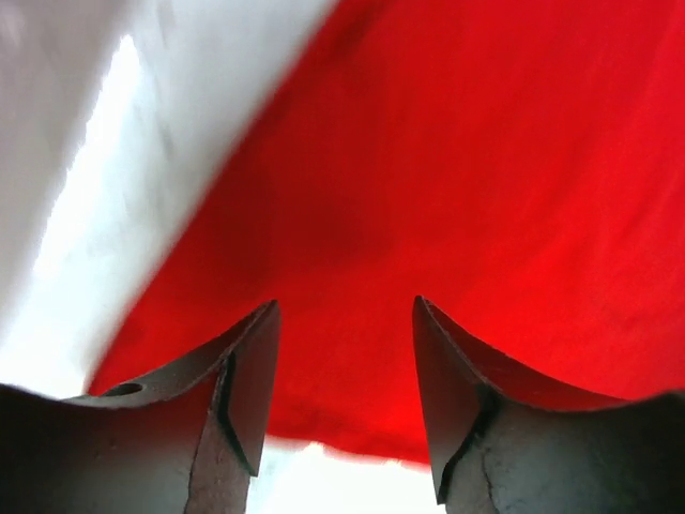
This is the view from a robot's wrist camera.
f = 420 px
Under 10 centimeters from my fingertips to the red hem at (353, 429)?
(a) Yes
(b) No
(a)
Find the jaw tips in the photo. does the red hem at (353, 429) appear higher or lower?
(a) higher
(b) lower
(b)
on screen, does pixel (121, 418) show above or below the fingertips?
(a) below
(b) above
(a)
